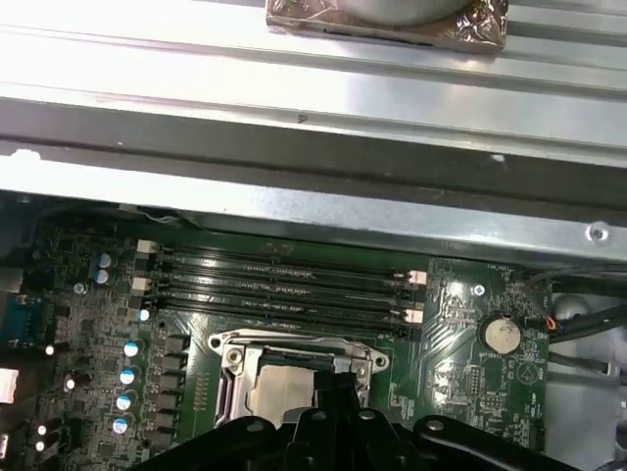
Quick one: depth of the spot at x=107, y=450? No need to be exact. Roughly 21 cm.
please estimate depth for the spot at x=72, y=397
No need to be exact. It's 22 cm away.
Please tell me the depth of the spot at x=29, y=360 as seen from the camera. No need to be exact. It's 20 cm away.
